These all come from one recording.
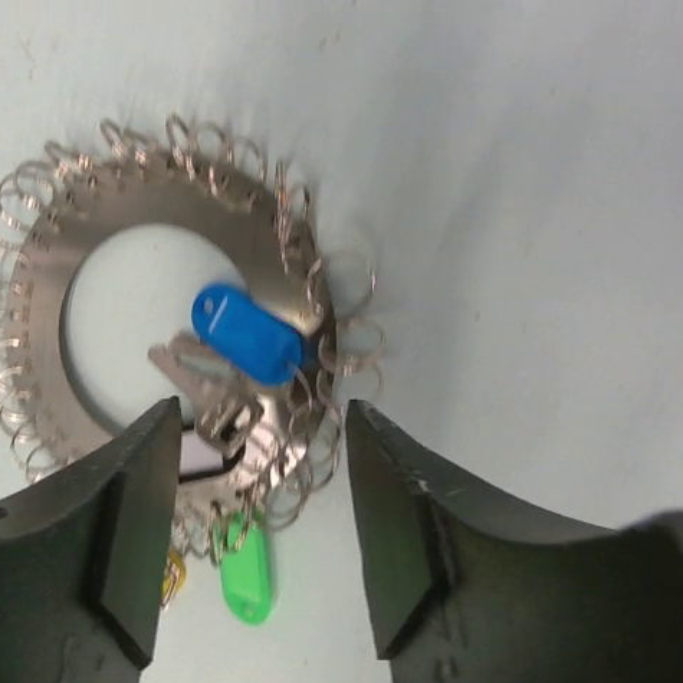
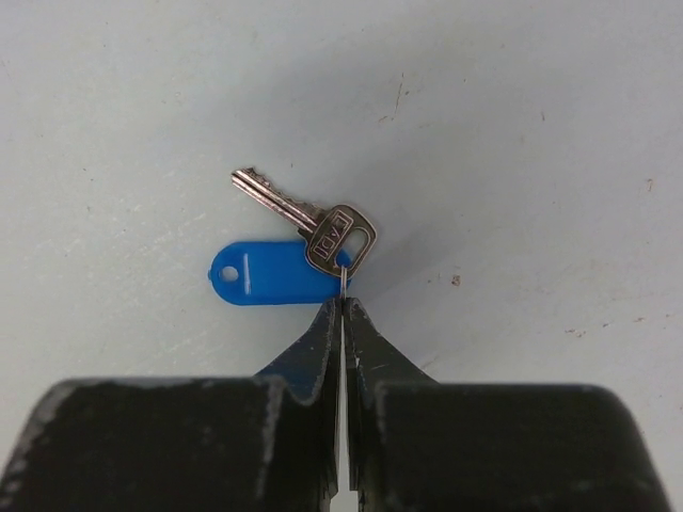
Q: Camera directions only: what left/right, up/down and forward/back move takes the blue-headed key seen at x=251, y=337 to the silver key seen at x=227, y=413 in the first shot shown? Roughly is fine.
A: Left 1 centimetre / down 3 centimetres / forward 1 centimetre
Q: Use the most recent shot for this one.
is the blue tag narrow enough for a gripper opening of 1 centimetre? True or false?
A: False
